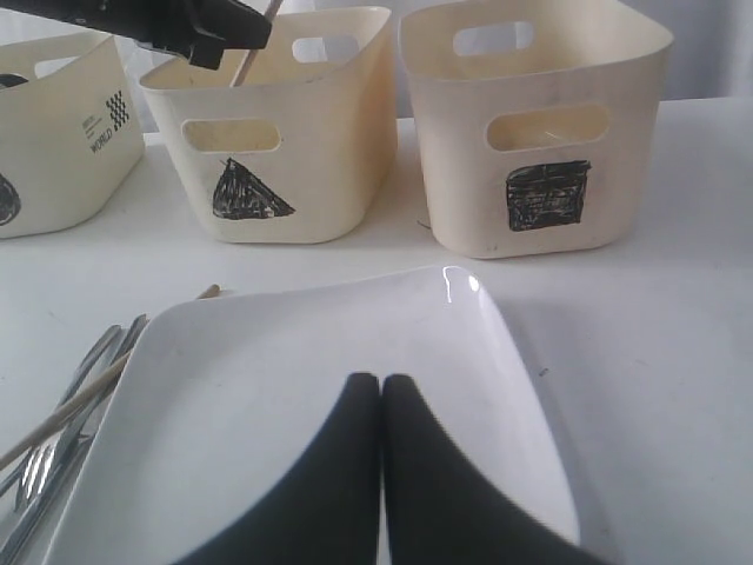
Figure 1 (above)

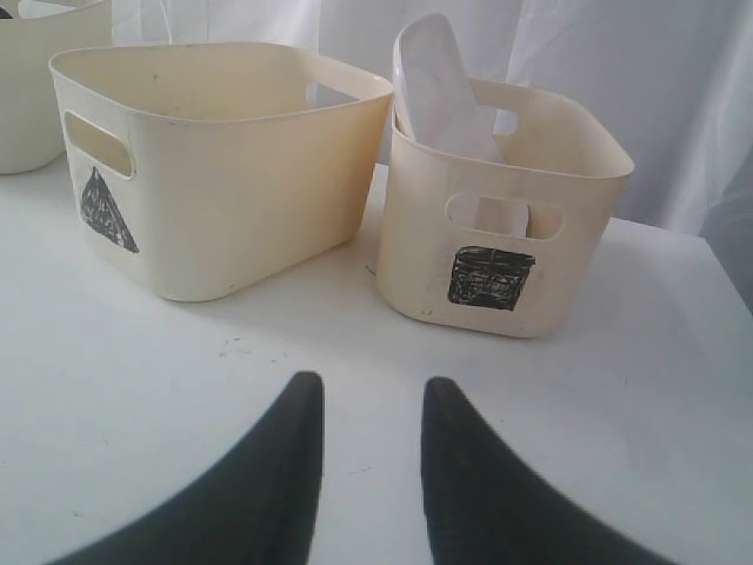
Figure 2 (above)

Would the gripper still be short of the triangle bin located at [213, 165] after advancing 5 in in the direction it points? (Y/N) Y
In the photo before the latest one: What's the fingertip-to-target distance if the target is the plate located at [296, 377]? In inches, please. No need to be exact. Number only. 9
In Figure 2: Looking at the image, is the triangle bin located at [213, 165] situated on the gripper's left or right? left
